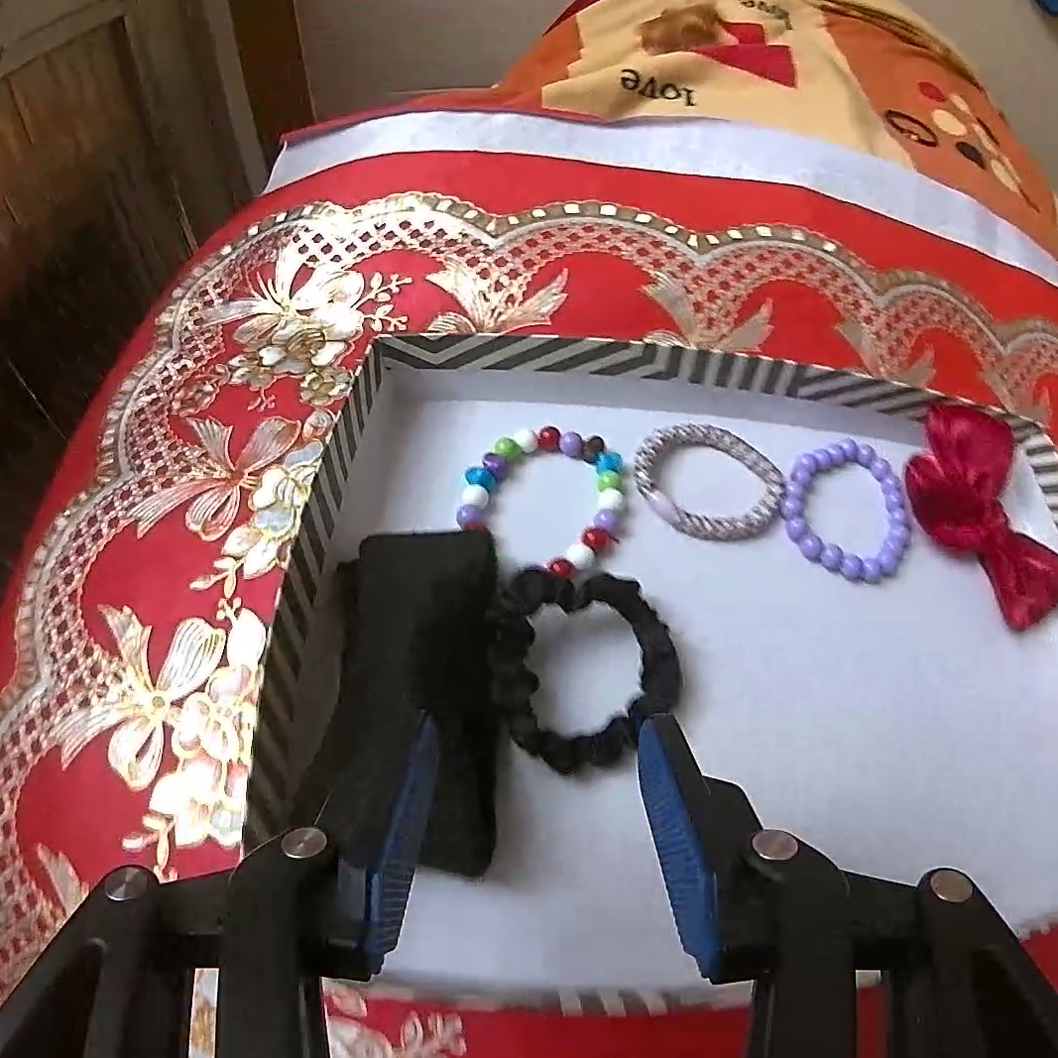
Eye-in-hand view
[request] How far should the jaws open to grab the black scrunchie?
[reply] Approximately 60 millimeters.
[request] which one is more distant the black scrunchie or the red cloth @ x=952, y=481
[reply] The red cloth.
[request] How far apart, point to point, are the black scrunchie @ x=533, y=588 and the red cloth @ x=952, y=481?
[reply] Approximately 188 millimeters.
